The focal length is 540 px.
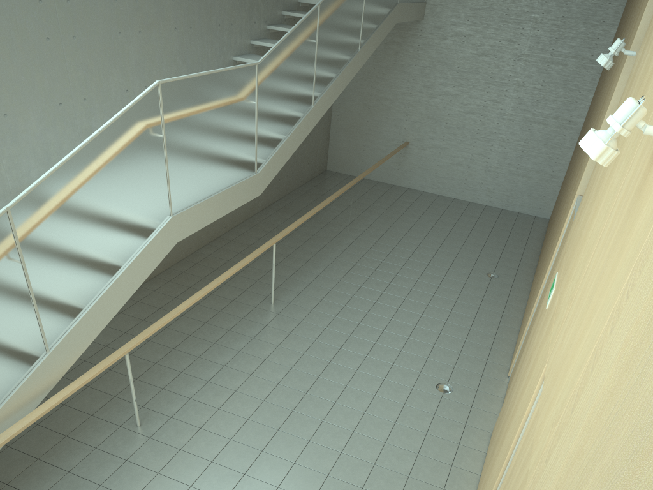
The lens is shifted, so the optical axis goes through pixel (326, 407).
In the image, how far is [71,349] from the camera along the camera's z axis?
402 cm

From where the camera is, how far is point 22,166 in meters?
4.93

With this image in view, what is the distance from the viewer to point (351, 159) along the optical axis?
11313 millimetres

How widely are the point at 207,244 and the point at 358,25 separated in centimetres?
354

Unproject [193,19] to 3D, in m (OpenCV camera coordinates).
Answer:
(-1.57, -4.57, 6.39)

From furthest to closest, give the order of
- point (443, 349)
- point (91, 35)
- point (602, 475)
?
1. point (443, 349)
2. point (91, 35)
3. point (602, 475)

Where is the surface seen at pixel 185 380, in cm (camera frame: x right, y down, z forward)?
(-145, -27, 558)

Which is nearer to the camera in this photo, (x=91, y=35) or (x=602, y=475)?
(x=602, y=475)

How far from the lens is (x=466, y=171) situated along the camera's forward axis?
34.8 ft

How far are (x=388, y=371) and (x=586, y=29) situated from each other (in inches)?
283

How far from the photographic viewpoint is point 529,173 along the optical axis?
10.2m

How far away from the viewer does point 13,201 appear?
127 inches

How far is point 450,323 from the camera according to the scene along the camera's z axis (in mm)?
7007

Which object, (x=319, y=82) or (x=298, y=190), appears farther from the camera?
(x=298, y=190)

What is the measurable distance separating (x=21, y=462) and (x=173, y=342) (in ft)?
6.99

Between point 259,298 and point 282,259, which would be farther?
point 282,259

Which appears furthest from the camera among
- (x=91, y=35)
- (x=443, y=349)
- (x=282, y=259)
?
(x=282, y=259)

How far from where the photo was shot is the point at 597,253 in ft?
7.07

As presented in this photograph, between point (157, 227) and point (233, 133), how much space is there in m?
1.35

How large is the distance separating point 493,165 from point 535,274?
132 inches

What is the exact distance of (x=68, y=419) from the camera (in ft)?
16.3

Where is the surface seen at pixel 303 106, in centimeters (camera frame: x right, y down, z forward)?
(-26, -351, 633)

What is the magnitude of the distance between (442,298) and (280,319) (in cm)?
236
